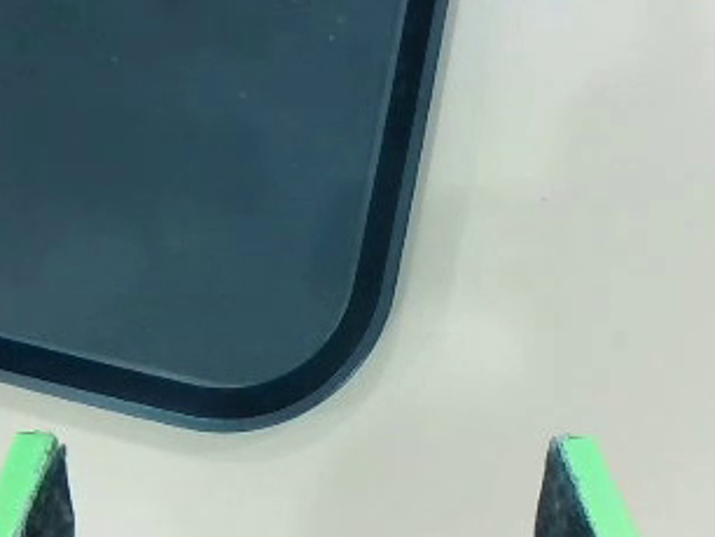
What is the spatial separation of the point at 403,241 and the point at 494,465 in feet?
0.291

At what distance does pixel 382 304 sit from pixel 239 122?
84 millimetres

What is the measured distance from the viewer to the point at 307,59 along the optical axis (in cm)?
30.2

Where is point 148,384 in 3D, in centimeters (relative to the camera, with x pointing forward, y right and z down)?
(29.3, -7.4, 4.2)

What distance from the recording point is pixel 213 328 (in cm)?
29.6

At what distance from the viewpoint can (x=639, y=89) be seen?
30.9 cm

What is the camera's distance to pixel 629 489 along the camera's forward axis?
301 millimetres

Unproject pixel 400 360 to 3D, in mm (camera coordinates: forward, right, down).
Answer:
(302, 16, 33)

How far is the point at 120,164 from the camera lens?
0.299 meters

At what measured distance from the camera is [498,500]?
0.300m

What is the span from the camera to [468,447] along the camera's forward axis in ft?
0.986

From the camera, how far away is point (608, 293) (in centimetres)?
30.4

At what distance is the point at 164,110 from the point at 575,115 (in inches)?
6.02

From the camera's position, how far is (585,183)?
30.6 centimetres

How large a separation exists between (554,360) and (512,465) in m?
0.041

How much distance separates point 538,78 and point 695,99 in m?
0.064

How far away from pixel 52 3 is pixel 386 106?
0.136 meters

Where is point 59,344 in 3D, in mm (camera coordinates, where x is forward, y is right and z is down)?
(295, -108, 29)
